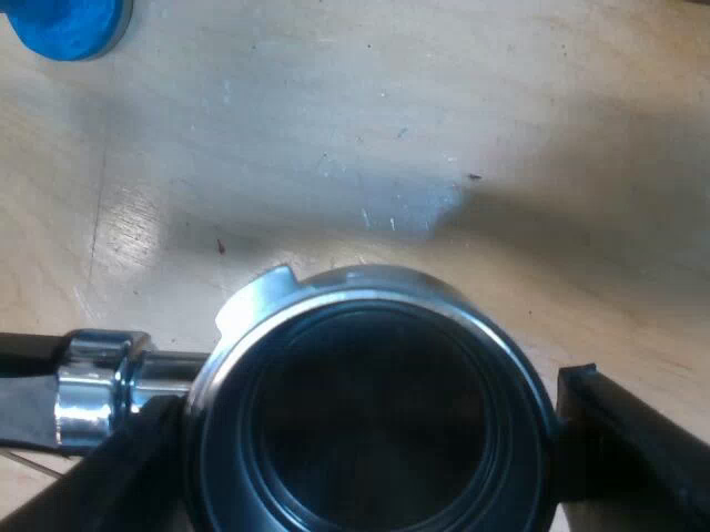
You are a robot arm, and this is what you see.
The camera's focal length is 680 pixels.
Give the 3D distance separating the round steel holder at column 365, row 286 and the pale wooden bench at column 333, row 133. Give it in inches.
6.1 inches

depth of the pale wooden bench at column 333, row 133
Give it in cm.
24.8 centimeters

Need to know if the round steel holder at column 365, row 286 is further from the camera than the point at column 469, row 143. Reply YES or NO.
NO

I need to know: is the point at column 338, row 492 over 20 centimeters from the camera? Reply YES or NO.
NO

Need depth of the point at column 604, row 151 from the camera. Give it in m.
0.226 meters

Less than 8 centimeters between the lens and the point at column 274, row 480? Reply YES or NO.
NO

